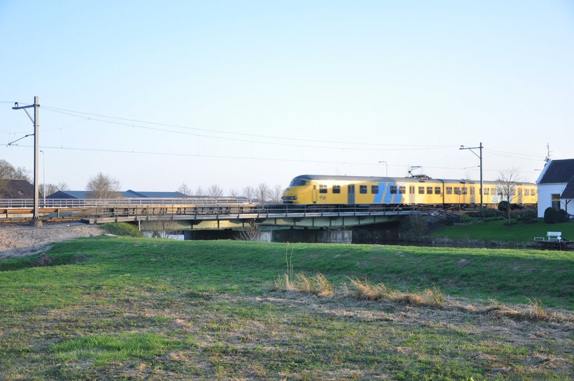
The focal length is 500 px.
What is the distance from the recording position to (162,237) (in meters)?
35.6

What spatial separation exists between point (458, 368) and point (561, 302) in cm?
641

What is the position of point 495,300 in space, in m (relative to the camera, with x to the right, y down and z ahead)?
(4.74, 2.49, 11.23)

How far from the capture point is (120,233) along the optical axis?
111ft

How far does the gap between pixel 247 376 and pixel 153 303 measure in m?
5.59

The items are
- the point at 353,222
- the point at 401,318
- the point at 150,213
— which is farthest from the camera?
the point at 353,222

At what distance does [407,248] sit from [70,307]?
12.7 meters

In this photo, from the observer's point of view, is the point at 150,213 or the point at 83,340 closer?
the point at 83,340

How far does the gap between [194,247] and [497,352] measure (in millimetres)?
17012

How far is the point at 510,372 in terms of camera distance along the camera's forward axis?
637 cm

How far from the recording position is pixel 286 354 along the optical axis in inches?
286

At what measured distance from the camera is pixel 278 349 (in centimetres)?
752

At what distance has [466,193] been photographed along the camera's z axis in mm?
59969

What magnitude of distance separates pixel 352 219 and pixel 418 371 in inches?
1734

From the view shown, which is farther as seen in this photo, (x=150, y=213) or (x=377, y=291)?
(x=150, y=213)

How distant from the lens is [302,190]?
4628cm

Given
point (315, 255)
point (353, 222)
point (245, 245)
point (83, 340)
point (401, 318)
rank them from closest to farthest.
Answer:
1. point (83, 340)
2. point (401, 318)
3. point (315, 255)
4. point (245, 245)
5. point (353, 222)

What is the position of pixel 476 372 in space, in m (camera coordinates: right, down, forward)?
(2.44, 2.34, 6.38)

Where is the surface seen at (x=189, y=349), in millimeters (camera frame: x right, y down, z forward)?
(-1496, 2431, 7574)

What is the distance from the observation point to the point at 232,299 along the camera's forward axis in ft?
39.2

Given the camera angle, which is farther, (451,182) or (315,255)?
(451,182)

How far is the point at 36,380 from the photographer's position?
247 inches

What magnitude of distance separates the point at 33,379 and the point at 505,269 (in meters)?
12.5
